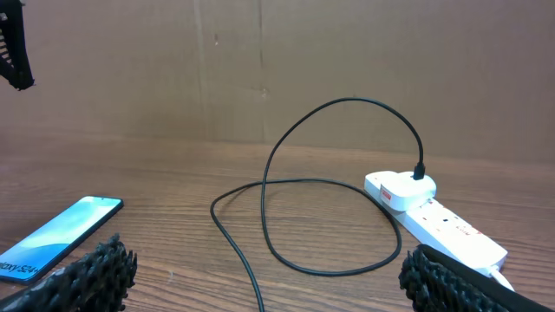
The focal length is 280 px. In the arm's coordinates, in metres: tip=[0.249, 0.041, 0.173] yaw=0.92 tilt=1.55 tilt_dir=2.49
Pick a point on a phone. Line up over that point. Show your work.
Phone: pixel (29, 259)
Where the gripper would land: below the image
Gap right in the image: about -0.299 m
Gap up in the image: about 0.175 m
Image right, in the arm's axes = (cos(yaw), sin(yaw)) = (cos(0.92), sin(0.92)) = (0.606, 0.796)
Image up, in the arm's axes = (-sin(yaw), cos(yaw)) = (-0.796, 0.606)
Move = gap right * image right + gap up * image up = -0.299 * (0.606, 0.796) + 0.175 * (-0.796, 0.606) = (-0.320, -0.132) m
New position = tip + move = (0.249, 0.041) + (-0.320, -0.132) = (-0.071, -0.091) m
Distance to move = sqrt((-0.320)^2 + (-0.132)^2) = 0.346 m
Lined up to begin with (within 0.02 m)? 0.346 >= 0.02, so no
